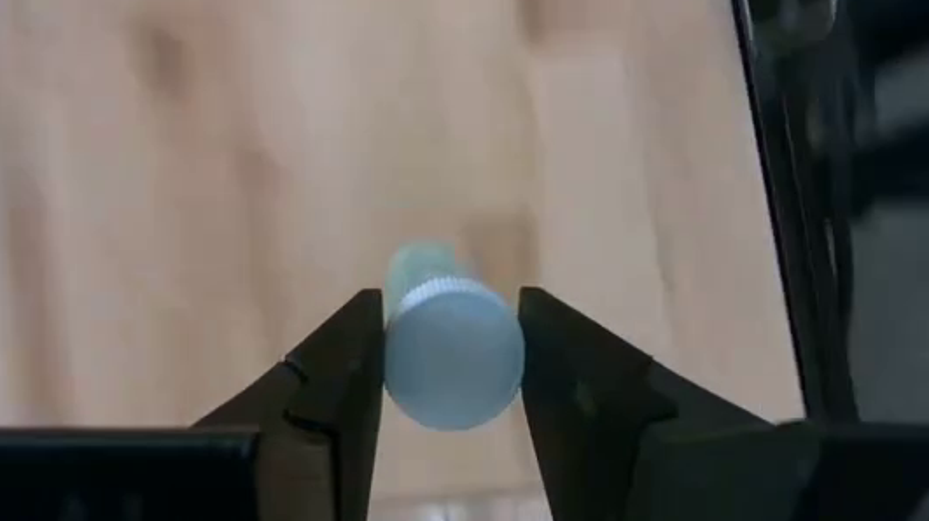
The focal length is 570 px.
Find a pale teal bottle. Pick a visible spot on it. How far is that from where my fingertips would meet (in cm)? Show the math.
Where the fingertips would meet: pixel (455, 318), depth ≈ 11.0 cm
Pale teal bottle: pixel (434, 336), depth ≈ 9.5 cm
Forward = object depth − fingertip depth = 9.5 − 11.0 = -1.5 cm
Right of the fingertips ≈ -0.5 cm
Down from the fingertips ≈ 0.1 cm
Total distance = √(forward² + right² + down²) = √((-1.5)² + (-0.5)² + 0.1²) = 1.6 cm
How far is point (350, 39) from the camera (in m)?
0.23
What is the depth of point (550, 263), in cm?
22.9
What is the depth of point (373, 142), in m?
0.23
